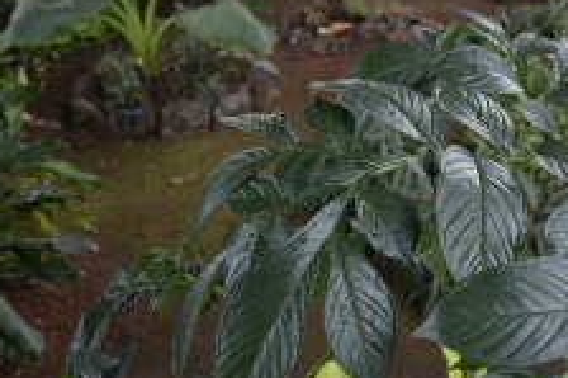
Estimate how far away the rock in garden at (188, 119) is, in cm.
379.9
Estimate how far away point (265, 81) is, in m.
4.053
